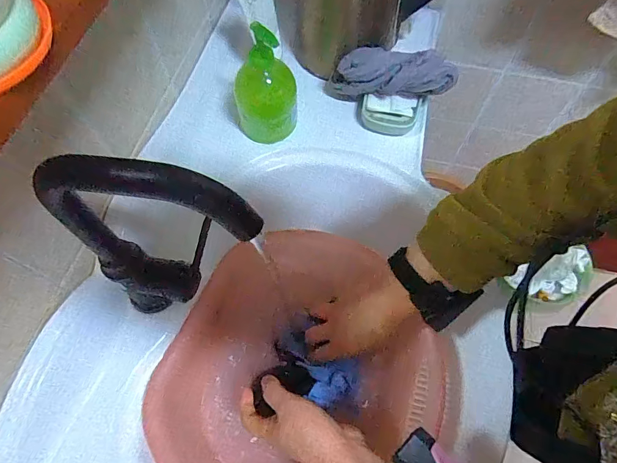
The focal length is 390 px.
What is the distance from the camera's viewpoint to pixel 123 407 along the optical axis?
0.421 metres

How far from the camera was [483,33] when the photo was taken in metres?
0.683

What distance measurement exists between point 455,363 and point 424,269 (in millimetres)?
160

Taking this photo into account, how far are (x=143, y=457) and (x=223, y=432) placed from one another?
10.8 centimetres

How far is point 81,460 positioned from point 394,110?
0.573m

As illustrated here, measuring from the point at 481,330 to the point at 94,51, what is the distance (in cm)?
52.4

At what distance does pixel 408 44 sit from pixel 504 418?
2.020 feet

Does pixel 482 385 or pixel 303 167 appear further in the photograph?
pixel 303 167

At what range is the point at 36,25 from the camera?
203mm

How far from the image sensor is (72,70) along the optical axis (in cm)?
35.6

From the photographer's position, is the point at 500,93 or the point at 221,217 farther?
the point at 500,93

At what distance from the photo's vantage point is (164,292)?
397 mm

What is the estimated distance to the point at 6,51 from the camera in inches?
7.55

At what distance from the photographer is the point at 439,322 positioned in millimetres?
431

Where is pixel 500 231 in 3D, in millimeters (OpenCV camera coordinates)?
(160, 0, 321)

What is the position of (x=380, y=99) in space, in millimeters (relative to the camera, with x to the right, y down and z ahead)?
(105, -192, 561)

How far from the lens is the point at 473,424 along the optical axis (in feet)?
1.374

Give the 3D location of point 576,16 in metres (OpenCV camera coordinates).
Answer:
(0.450, -0.361, 0.646)

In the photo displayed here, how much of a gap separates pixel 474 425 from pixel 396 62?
45.9cm

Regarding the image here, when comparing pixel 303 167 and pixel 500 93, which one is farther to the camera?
pixel 500 93

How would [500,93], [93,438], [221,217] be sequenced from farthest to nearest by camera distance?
[500,93]
[93,438]
[221,217]

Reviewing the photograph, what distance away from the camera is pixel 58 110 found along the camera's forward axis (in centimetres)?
35.6

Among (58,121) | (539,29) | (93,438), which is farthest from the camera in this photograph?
(539,29)
